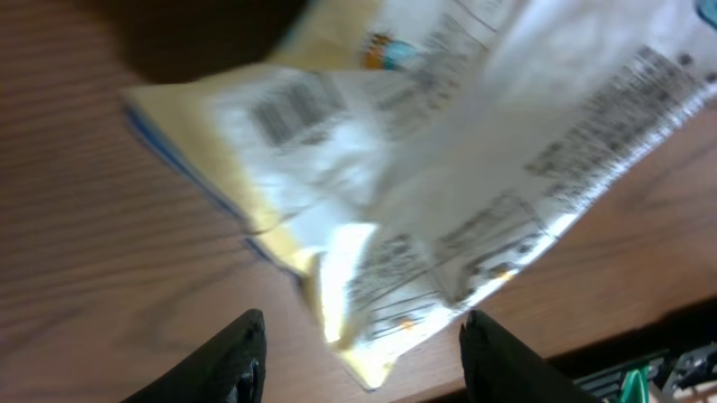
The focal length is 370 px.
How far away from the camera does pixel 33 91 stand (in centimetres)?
12.9

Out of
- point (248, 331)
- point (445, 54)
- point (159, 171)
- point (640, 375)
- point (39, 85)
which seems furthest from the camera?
point (640, 375)

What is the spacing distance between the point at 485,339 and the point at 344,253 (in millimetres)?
58

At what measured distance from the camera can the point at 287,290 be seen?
0.676 feet

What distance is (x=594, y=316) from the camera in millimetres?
294

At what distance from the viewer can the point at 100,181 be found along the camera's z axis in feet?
0.496

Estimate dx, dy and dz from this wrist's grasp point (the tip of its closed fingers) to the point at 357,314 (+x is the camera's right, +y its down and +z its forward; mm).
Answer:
(0, 6, 32)

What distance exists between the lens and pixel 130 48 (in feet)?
0.421

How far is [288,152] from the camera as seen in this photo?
0.109 meters

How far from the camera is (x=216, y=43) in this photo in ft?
0.438

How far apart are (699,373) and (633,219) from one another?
22.8cm

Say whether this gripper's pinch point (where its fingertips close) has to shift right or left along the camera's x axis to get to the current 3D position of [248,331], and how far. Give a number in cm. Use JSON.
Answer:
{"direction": "left", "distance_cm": 2.5}

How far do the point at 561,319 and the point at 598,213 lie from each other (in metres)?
0.103

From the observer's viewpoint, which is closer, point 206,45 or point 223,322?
point 206,45

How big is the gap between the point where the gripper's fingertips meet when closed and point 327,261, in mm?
32

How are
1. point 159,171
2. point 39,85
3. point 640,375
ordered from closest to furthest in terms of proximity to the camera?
point 39,85
point 159,171
point 640,375

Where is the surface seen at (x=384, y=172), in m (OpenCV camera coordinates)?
(0.008, -0.009, 0.118)

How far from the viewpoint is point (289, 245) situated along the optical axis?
0.119 m

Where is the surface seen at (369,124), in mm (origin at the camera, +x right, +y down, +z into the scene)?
(3, -24, 114)

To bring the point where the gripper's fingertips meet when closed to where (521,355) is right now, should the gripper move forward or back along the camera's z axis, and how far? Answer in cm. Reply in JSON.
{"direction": "back", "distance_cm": 2.7}

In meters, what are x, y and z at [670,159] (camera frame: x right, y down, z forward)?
(0.188, -0.026, 0.219)

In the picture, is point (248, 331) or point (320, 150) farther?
point (320, 150)

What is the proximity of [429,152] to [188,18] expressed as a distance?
0.097 metres

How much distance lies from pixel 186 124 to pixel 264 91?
23 millimetres

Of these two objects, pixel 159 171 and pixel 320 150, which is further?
pixel 159 171

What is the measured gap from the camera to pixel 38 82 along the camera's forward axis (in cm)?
12.8

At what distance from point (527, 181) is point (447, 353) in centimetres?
21.5
